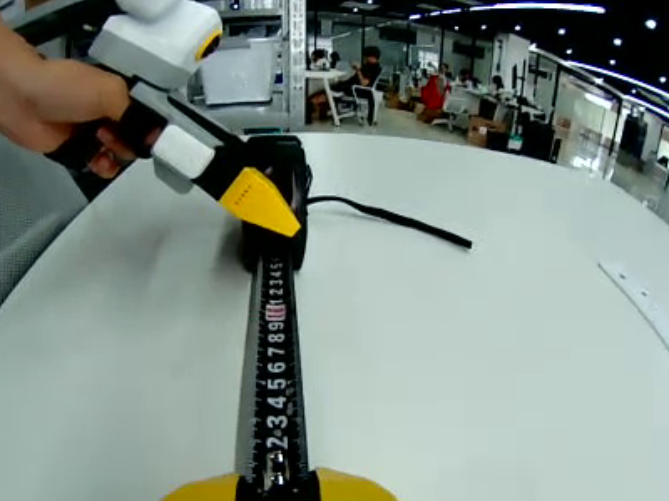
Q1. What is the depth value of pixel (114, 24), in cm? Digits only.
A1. 15

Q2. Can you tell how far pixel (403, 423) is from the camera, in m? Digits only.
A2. 0.15

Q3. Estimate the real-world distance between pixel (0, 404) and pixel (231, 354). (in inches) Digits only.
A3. 6

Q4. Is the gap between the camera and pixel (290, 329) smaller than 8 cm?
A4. no

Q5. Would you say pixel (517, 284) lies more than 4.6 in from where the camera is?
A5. yes

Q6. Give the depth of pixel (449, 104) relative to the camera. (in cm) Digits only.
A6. 458

